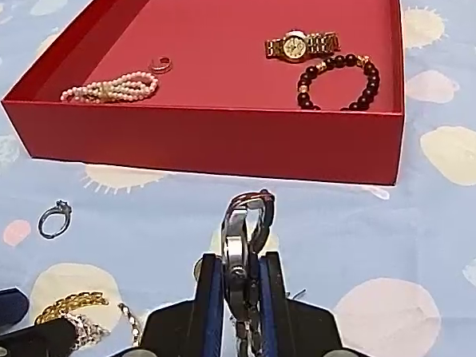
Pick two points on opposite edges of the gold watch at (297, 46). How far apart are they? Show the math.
Physical size ≈ 5.4 cm
Edges: (266, 46), (339, 46)
Size in the image = 339 - 266 = 73 px
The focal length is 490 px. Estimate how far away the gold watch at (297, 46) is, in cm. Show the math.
Depth = focal length × physical size / size in the image = 490 × 5.4 / 73 = 36.2 cm
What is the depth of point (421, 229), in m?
0.229
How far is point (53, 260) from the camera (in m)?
0.250
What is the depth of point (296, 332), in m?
0.089
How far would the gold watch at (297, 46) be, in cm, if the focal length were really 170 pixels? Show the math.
Depth = focal length × physical size / size in the image = 170 × 5.4 / 73 = 12.6 cm
